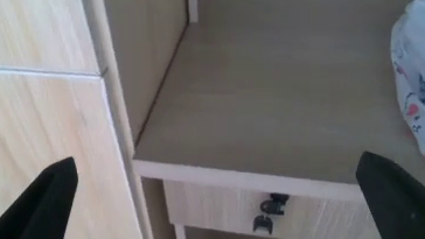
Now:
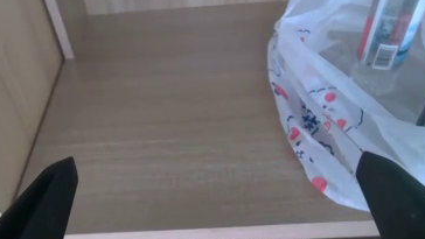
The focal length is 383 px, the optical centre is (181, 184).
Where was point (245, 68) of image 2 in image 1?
[363, 49]
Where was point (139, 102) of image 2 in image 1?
[258, 66]
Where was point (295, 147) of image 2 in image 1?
[412, 122]
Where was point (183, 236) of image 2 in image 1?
[292, 185]
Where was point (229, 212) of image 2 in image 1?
[338, 171]
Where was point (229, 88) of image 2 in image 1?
[346, 65]
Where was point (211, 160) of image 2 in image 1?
[324, 124]
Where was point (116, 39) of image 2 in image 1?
[238, 9]
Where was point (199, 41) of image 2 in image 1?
[318, 20]
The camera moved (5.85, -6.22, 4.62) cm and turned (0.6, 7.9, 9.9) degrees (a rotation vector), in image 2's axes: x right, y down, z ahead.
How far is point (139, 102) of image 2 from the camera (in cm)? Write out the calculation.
Same point in image 1: (258, 66)
Lens distortion: small
Corrected for the turn = (258, 66) rotated by (-0.6, -7.9, -9.9) degrees = (184, 65)
Parallax in x = 184 - 139 = 45 px
Pixels from centre = 184 - 181 = 3 px
Depth = (focal length * move right - pixels from centre * move ahead) / parallax = (383 * 5.85 - 3 * 4.62) / 45 = (2240.55 - 13.86) / 45 = 2226.69 / 45 = 49.5 cm
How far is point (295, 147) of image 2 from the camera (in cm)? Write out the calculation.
Same point in image 1: (412, 122)
Lens distortion: small
Corrected for the turn = (412, 122) rotated by (-0.6, -7.9, -9.9) degrees = (333, 98)
Parallax in y = 98 - 147 = -49 px
Pixels from centre = 98 - 184 = -86 px
Depth = (focal length * move down - pixels from centre * move ahead) / parallax = (383 * (-6.22) - (-86) * 4.62) / (-49) = (-2382.26 - (-397.32)) / (-49) = -1984.94 / (-49) = 40.5 cm
